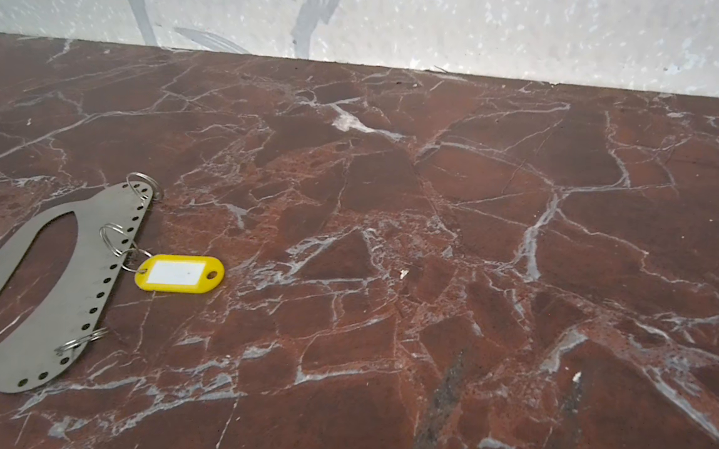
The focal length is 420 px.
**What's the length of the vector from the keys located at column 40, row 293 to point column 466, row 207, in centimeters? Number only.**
25.1

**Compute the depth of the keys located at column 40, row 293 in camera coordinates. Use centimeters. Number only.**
27.0

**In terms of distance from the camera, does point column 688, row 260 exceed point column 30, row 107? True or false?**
false

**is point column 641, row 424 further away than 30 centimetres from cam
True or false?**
false

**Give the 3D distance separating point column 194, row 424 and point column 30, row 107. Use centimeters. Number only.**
38.3

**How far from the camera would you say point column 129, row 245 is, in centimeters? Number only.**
28.5

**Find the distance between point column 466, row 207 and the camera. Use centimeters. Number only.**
26.8

